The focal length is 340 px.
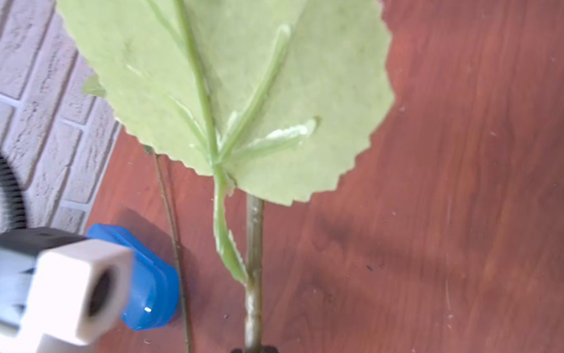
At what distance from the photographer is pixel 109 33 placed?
0.236ft

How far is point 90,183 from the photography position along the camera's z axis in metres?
0.534

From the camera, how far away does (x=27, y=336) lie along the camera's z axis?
0.111 m

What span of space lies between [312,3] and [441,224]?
7.21 inches

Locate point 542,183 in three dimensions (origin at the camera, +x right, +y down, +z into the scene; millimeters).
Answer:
(135, 3, 193)

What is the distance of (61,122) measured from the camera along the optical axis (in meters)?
0.483

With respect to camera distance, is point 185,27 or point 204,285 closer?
point 185,27

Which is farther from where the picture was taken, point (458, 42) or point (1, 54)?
point (1, 54)

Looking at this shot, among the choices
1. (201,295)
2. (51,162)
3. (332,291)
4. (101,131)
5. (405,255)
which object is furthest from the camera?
(101,131)

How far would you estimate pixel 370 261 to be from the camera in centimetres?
23.2

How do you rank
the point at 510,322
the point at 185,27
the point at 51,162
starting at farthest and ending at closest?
1. the point at 51,162
2. the point at 510,322
3. the point at 185,27

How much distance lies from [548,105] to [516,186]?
0.045 m

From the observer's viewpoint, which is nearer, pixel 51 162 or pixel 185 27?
pixel 185 27

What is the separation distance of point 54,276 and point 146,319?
20.6 centimetres

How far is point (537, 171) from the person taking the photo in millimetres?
195

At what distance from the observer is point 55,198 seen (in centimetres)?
49.8

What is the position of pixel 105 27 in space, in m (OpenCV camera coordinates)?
(-0.039, -0.030, 0.071)

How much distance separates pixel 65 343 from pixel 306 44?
12.7cm

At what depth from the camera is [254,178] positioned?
82 mm

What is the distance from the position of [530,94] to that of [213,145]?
0.203 meters

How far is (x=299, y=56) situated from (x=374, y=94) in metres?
0.016

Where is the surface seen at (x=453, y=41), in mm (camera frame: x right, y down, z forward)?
(112, -84, 238)

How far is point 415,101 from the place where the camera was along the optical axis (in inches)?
9.52
